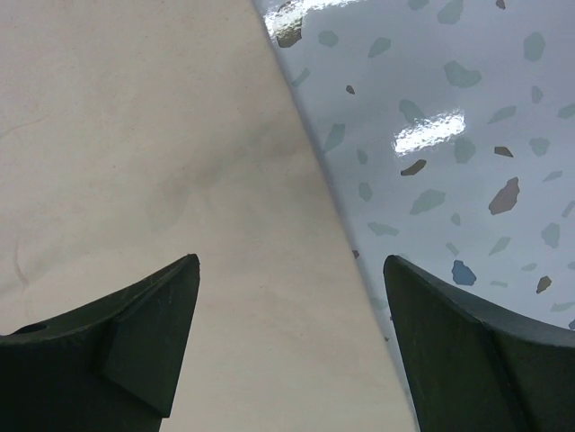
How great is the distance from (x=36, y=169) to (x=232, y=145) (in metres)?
0.12

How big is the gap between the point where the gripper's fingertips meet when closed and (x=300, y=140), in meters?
0.07

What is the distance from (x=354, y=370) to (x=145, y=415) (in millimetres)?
194

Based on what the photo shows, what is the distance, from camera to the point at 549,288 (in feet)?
0.71

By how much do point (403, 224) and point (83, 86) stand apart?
0.19 m

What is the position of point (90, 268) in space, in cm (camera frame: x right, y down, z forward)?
(-13.9, 3.2, 23.9)

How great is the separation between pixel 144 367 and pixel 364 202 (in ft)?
0.47

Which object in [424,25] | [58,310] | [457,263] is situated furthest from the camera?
[58,310]

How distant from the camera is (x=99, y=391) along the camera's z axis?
7.3 cm

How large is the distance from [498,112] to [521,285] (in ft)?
0.36

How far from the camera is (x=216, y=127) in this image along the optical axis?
187mm

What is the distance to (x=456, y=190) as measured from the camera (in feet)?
0.64

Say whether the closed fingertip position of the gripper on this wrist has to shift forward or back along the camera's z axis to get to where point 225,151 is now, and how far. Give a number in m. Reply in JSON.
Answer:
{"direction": "forward", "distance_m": 0.043}

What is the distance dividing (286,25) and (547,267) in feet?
0.66

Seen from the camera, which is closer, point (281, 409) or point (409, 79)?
point (409, 79)

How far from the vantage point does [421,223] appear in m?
0.20

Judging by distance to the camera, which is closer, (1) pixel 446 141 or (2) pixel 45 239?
(1) pixel 446 141

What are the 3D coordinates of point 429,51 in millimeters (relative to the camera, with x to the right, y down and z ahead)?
(63, -79, 164)

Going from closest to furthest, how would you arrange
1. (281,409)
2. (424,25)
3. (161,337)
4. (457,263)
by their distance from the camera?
1. (161,337)
2. (424,25)
3. (457,263)
4. (281,409)

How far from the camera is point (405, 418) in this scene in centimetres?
27.9

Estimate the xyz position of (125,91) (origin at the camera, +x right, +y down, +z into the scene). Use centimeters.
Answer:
(-8.8, -6.8, 18.2)

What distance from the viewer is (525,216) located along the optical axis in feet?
0.65

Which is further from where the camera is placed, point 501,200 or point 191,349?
point 191,349

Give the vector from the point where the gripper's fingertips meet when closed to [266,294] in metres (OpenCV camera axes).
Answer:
(-0.017, 0.031, 0.086)

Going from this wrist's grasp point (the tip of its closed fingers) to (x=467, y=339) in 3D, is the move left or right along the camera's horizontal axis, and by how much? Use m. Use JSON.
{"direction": "right", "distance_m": 0.040}

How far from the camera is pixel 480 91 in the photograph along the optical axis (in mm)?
170

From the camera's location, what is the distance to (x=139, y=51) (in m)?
0.17
